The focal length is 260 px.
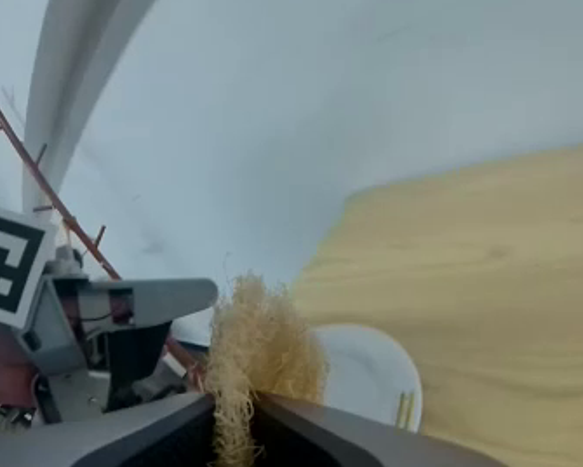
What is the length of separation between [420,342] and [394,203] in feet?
0.861

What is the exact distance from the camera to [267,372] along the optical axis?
10.5 centimetres

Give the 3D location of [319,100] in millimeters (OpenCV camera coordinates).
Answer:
(55, -238, 462)

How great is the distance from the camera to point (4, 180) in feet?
3.699

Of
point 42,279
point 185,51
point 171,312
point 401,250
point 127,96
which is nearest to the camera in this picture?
point 42,279

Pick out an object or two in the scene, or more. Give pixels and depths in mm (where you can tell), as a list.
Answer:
- scrubber (261,340): 107 mm
- plate (380,366)

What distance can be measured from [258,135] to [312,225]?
234 mm

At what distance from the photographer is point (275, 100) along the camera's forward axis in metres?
0.490

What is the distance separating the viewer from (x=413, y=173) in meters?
0.460

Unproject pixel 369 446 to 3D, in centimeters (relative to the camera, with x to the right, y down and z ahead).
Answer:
(2.4, 5.6, 5.9)

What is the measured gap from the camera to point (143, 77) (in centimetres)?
55.9

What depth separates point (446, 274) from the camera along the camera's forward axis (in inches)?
9.72

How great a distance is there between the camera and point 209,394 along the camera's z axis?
88mm

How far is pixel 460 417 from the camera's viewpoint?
13.5 centimetres

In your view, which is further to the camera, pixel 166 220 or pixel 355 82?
pixel 166 220

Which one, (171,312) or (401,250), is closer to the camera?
(171,312)

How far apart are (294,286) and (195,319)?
1022 millimetres

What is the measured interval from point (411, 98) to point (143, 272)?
51.68 inches
